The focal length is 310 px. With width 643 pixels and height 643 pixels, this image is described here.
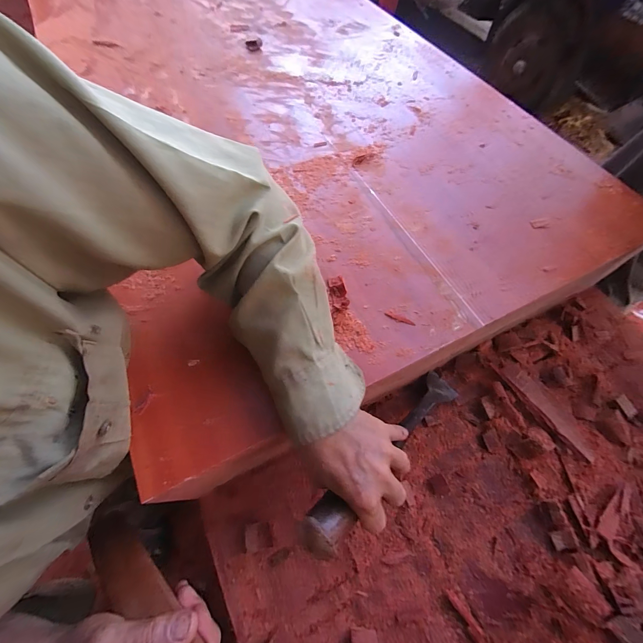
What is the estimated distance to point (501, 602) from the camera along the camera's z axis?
37.1cm

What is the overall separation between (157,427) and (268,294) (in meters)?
0.171

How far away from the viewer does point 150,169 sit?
18.9 centimetres

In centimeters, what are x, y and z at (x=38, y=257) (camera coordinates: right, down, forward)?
(-15.1, -3.4, 16.6)

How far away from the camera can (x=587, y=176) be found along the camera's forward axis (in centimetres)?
50.3

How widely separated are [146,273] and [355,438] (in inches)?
12.15

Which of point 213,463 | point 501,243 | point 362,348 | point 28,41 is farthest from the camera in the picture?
point 501,243

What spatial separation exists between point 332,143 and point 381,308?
32.1 centimetres

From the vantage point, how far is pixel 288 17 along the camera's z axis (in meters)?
0.734

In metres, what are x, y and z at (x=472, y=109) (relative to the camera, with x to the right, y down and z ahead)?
(0.282, -0.395, 0.582)

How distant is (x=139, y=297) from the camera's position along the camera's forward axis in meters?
0.364

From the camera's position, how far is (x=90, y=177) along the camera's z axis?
17.0cm

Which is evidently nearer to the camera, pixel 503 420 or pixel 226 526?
pixel 226 526

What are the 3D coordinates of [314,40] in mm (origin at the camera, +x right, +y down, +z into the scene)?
(-15, -622, 691)

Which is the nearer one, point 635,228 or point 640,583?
point 640,583

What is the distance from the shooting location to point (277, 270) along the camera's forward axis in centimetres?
25.7

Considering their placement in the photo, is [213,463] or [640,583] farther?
[640,583]

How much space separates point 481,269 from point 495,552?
359 mm

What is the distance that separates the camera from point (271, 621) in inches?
13.83

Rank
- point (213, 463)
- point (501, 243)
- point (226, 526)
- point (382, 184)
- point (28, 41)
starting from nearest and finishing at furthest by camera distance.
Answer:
1. point (28, 41)
2. point (213, 463)
3. point (226, 526)
4. point (501, 243)
5. point (382, 184)

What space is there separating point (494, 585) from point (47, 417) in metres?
0.497

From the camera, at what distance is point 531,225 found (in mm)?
448

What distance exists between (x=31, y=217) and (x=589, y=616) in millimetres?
610
